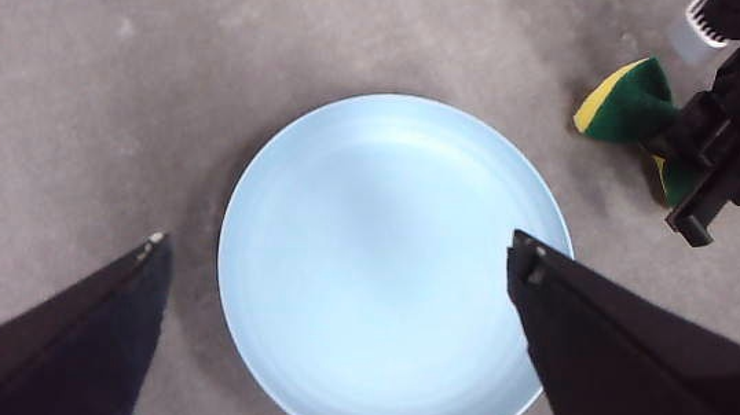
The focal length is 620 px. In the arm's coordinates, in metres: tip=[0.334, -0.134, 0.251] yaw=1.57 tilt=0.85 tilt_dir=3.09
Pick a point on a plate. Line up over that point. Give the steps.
Plate: at (392, 271)
Going straight down, the gripper lands at: (317, 380)
Gap right in the image ≈ 0.044 m
Gap up in the image ≈ 0.060 m
Image right, in the arm's axes = (cos(yaw), sin(yaw)) = (cos(1.57), sin(1.57)) = (0.001, 1.000)
Image up, in the arm's axes = (-sin(yaw), cos(yaw)) = (-1.000, 0.001)
Move = gap right × image right + gap up × image up = 0.044 × (0.001, 1.000) + 0.060 × (-1.000, 0.001) = (-0.060, 0.044) m
Goal = tip + move = (0.334, -0.134) + (-0.060, 0.044) = (0.274, -0.090) m
Length of the move = √((-0.060)² + 0.044²) = 0.074 m
Already lined up (within 0.02 m)? 0.074 ≥ 0.02, so no
